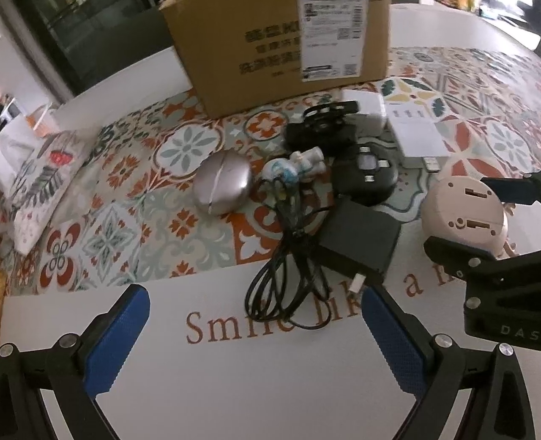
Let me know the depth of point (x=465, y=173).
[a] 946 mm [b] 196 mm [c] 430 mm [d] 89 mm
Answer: [b] 196 mm
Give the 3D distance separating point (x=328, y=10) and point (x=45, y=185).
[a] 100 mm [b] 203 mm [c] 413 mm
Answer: [c] 413 mm
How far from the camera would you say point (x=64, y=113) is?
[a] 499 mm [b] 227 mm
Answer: [a] 499 mm
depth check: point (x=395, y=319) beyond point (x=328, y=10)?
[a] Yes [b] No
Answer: [b] No
